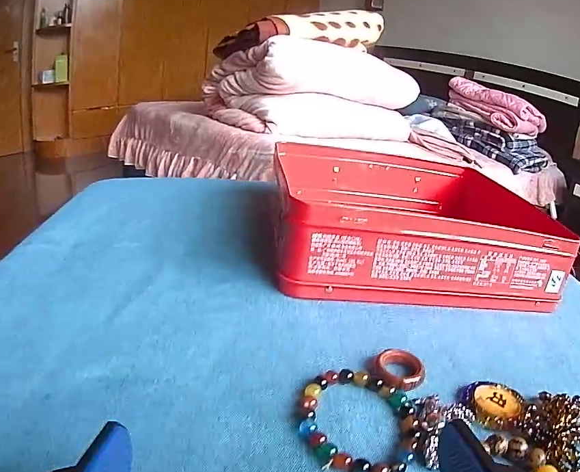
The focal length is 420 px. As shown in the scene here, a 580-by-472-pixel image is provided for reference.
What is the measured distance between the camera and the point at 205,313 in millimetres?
258

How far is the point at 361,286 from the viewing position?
0.929ft

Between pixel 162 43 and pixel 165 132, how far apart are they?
1.931 metres

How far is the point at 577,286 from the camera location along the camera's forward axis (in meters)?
0.376

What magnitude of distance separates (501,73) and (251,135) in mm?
2123

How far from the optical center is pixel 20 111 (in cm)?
307.6

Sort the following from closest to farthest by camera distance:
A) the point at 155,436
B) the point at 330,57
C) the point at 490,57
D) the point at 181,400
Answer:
1. the point at 155,436
2. the point at 181,400
3. the point at 330,57
4. the point at 490,57

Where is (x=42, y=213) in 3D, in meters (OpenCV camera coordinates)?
(-1.273, -0.162, 1.906)

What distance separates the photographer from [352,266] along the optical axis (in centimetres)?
27.9

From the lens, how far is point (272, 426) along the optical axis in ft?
0.575

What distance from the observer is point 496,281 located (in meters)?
0.291

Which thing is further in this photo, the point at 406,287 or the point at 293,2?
the point at 293,2

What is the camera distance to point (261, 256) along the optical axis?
0.340 m

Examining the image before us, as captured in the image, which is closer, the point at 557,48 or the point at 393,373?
the point at 393,373

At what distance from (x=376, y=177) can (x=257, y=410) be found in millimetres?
363

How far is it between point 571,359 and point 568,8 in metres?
2.830

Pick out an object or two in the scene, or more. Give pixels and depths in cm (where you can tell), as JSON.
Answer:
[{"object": "red tin", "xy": [421, 260], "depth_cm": 28.0}, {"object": "blue-covered table", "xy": [148, 321], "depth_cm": 24.2}, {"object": "amber pendant", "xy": [493, 403], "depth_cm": 18.8}, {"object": "red-brown ring", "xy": [397, 369]}, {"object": "multicolour bead bracelet", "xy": [356, 424]}]

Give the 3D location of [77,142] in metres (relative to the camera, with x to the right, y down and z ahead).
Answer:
(-1.701, -0.818, 3.057)
